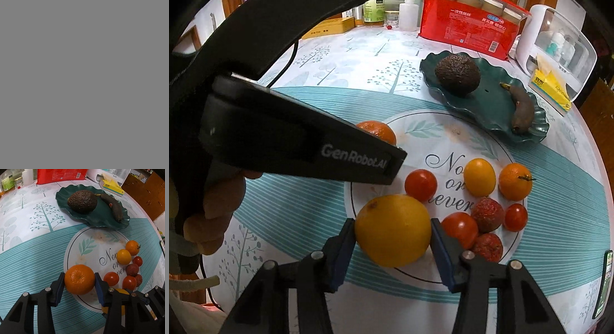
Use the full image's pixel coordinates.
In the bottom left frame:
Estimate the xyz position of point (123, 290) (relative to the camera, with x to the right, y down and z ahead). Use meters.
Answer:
(0.072, 0.065, 0.107)

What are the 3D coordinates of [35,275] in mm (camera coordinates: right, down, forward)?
(-81, 41, 112)

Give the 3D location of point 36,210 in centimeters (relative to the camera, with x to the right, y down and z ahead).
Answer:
(-12.3, -11.5, 16.5)

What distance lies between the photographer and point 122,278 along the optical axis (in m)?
0.151

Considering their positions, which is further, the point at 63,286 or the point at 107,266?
the point at 107,266

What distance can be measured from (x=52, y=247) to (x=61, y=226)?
0.053 meters

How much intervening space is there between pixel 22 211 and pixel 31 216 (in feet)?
0.177

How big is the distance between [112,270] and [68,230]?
0.125 m

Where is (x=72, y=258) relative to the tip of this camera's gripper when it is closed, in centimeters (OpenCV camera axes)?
(-1.2, -2.8, 1.2)

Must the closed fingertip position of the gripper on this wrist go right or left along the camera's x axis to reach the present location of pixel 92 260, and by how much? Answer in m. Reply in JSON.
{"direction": "right", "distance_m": 0.027}

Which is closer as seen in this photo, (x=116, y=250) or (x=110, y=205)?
(x=116, y=250)

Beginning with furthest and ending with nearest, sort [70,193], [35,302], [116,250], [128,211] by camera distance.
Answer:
[128,211] → [70,193] → [116,250] → [35,302]

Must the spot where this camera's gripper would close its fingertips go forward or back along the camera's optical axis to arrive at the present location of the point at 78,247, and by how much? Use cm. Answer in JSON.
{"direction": "forward", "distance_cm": 2.4}

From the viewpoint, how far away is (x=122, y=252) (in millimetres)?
147

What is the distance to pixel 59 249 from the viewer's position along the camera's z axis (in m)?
0.142

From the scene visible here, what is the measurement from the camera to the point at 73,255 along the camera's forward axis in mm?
144

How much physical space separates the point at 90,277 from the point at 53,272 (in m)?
0.063

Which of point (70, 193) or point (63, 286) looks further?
point (70, 193)

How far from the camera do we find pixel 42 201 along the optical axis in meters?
0.183

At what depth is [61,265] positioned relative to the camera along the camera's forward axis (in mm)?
132

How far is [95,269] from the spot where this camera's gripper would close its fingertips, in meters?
0.036

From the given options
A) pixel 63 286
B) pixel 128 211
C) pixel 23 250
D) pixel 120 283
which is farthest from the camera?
pixel 128 211

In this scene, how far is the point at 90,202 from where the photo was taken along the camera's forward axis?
0.144 meters

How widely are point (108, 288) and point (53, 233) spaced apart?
13.9 centimetres

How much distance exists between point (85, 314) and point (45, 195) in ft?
1.144

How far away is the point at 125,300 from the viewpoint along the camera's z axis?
2.40 inches

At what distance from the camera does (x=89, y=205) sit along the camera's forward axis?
0.482ft
